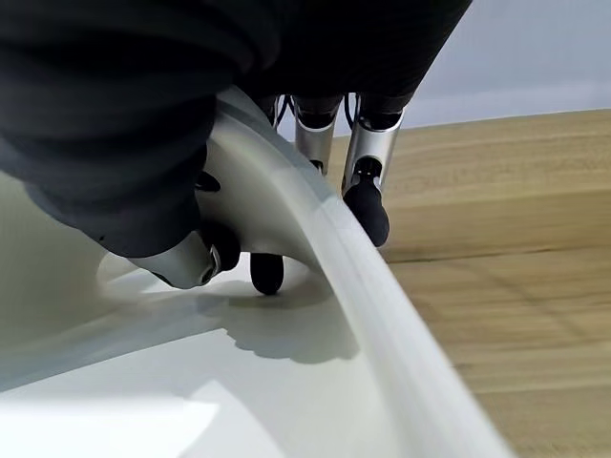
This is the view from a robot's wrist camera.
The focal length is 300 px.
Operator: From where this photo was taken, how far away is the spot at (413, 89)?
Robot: approximately 95 mm
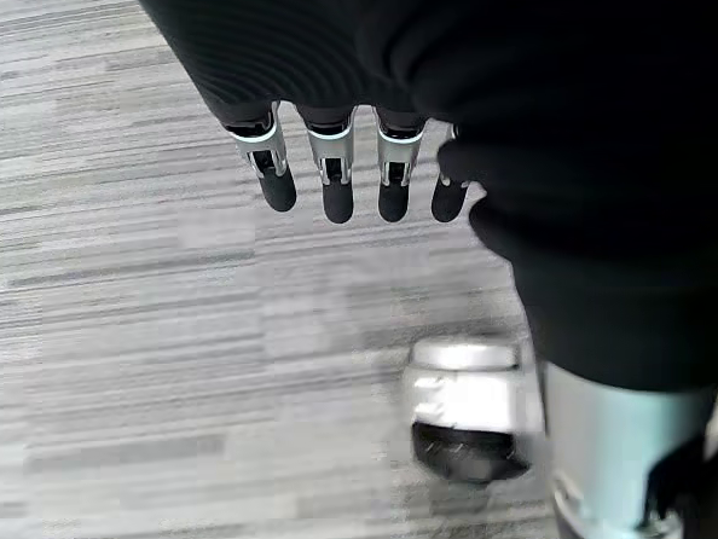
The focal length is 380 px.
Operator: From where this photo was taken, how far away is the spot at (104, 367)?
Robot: approximately 494 mm
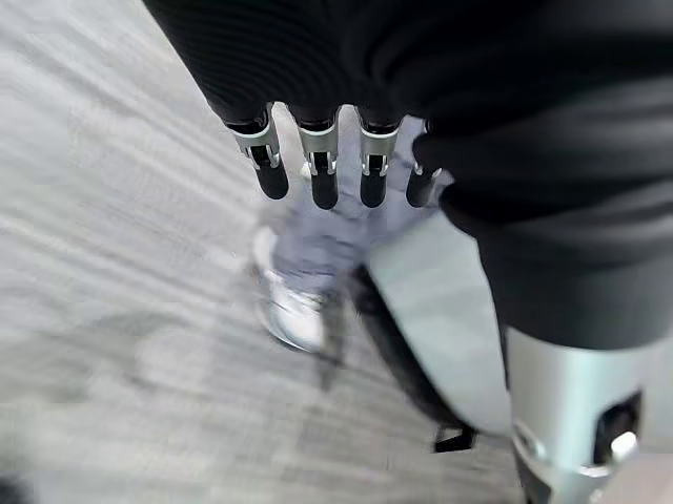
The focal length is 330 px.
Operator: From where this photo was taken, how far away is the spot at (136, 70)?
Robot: approximately 523 mm
